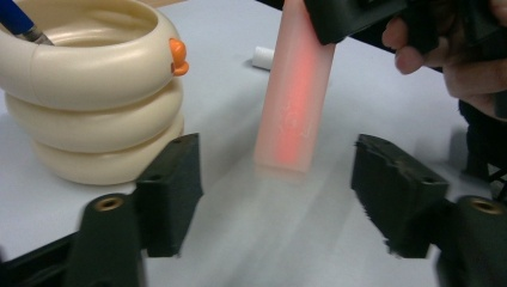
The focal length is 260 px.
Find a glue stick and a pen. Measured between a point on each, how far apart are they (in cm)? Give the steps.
Glue stick: pixel (303, 57), depth: about 11.1 cm
Pen: pixel (14, 20), depth: about 12.9 cm
Offset across the image: about 14.2 cm
Depth offset = 12.9 - 11.1 = 1.8 cm
Total distance = sqrt(offset across the image^2 + depth offset^2) = sqrt(14.2^2 + 1.8^2) = 14.3 cm
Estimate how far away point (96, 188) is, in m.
0.179
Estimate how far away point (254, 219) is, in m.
0.184
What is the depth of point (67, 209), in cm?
16.5
